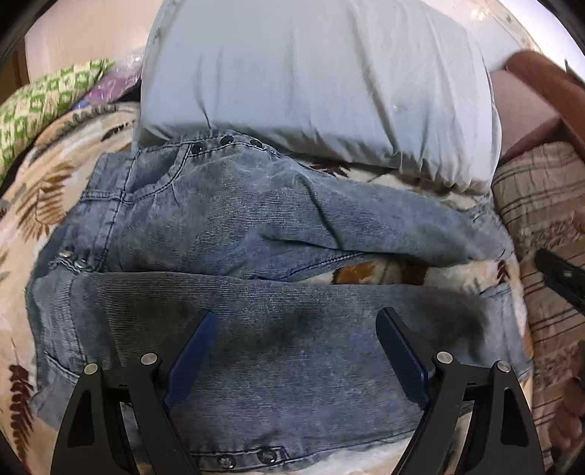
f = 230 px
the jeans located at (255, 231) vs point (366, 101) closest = jeans located at (255, 231)
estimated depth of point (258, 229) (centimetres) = 21.1
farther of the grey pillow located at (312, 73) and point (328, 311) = grey pillow located at (312, 73)
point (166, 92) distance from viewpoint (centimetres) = 23.4
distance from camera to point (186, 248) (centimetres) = 18.7
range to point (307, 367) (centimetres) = 15.8
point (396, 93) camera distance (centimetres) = 27.6
